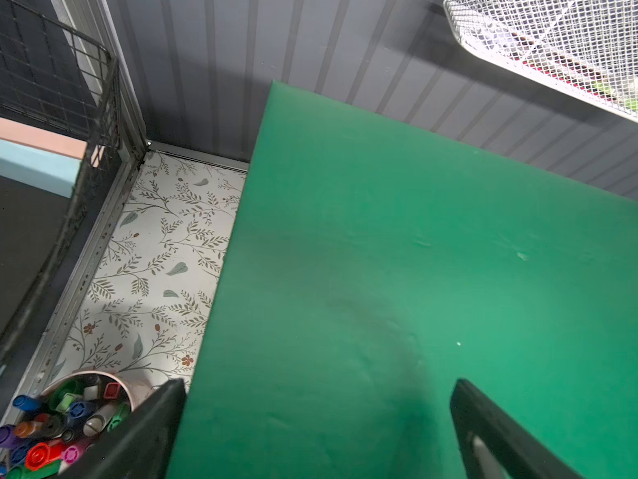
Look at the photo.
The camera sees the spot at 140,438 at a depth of 7 cm.
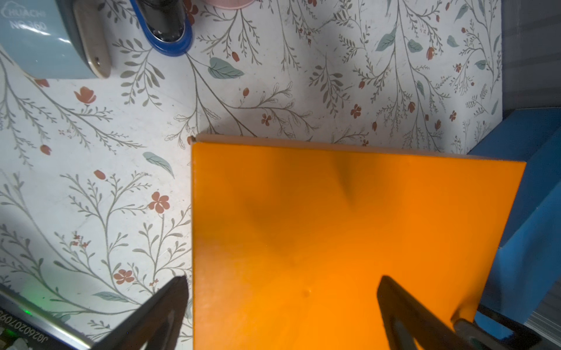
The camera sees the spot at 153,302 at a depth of 8 cm.
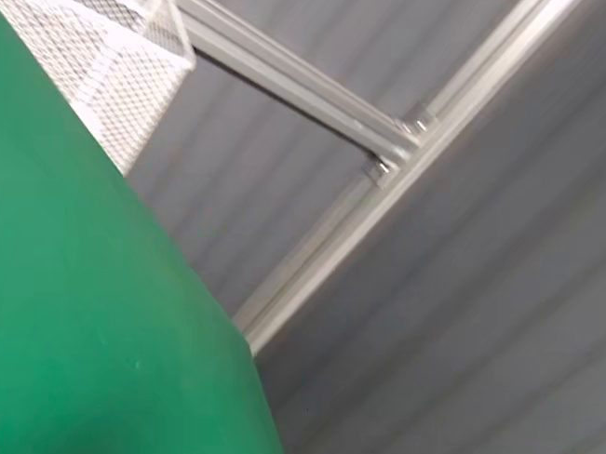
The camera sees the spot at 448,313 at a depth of 71 cm.
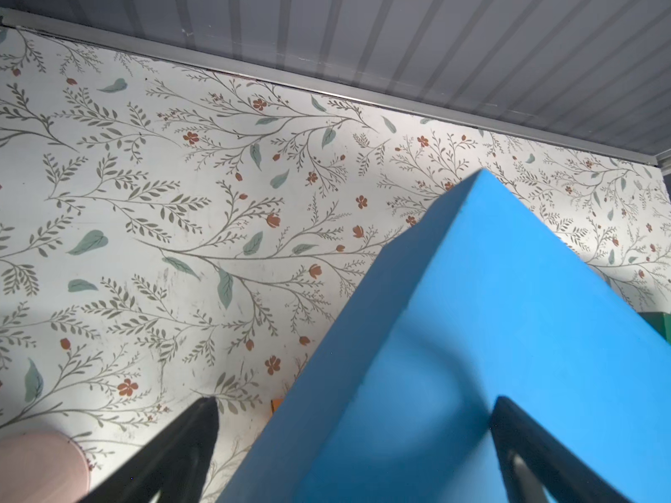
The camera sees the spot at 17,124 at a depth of 29 cm.
